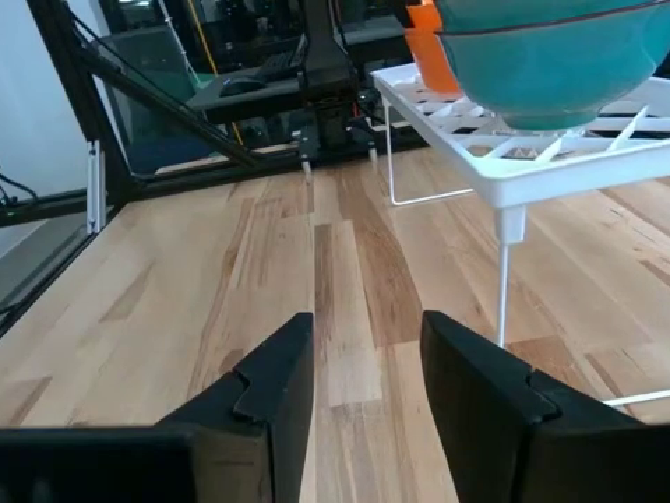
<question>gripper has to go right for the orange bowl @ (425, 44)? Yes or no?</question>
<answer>Yes</answer>
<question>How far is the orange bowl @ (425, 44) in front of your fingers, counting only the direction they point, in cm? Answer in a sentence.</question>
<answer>For the fingertips to be even with the orange bowl @ (425, 44), the arm must advance 30 centimetres.</answer>
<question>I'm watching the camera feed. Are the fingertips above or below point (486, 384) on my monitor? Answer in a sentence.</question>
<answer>In the shot, the fingertips are above point (486, 384).</answer>
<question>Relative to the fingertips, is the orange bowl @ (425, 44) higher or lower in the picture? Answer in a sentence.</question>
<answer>In the picture, the orange bowl @ (425, 44) appears higher than the fingertips.</answer>
